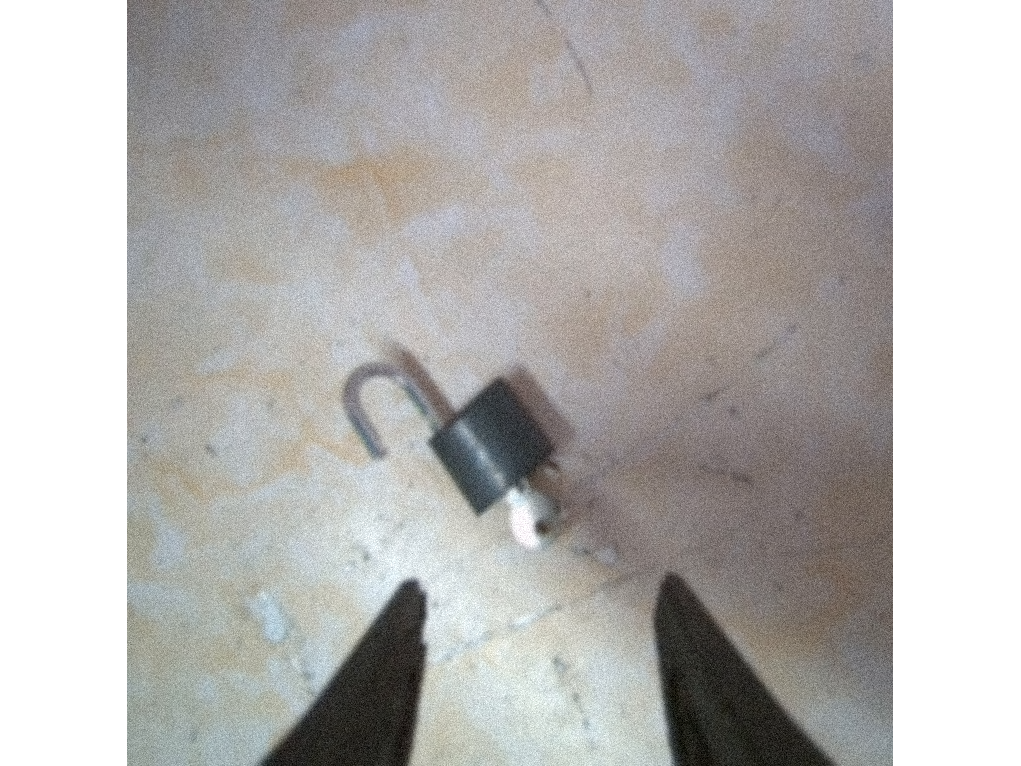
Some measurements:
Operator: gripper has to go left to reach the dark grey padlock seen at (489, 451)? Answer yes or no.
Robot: yes
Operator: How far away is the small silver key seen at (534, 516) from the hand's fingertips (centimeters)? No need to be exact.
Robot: approximately 5 cm
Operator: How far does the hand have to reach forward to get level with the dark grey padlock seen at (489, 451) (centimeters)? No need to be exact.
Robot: approximately 5 cm
